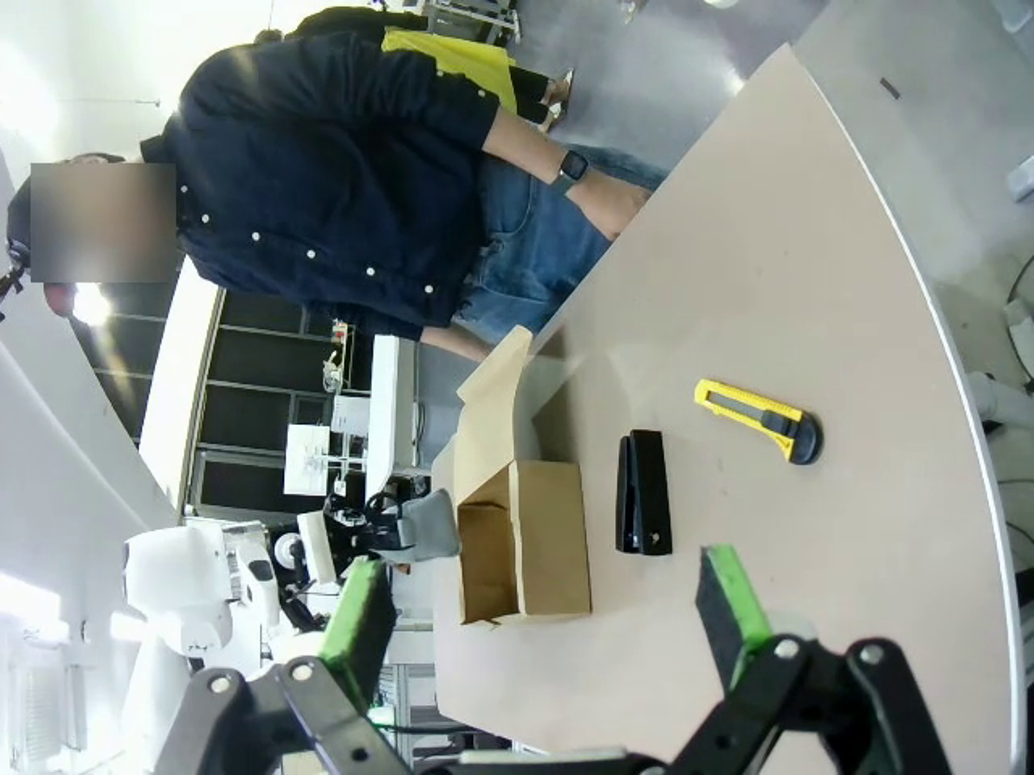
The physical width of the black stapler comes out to 1.9 inches.
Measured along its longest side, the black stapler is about 4.7 inches.
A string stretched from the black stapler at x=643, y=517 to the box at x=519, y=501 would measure 6.8 inches.
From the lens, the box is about 25.7 inches away.
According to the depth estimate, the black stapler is 20.5 inches from the camera.
